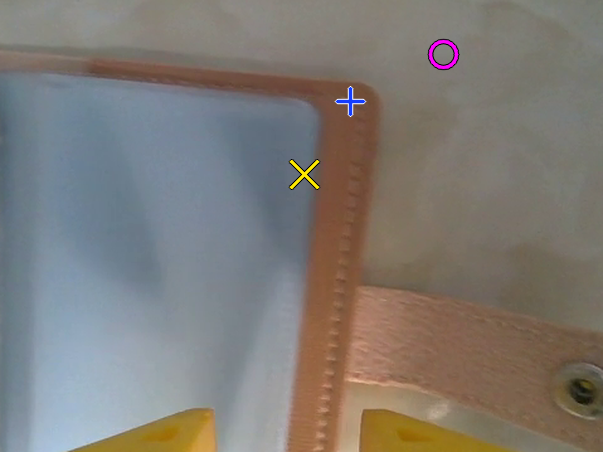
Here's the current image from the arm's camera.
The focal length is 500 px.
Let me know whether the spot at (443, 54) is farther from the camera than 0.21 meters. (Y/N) N.
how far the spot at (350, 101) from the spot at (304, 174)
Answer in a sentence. It's about 0.017 meters.
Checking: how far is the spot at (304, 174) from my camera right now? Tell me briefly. Maybe 0.099 meters.
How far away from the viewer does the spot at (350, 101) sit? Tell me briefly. Around 0.099 meters.
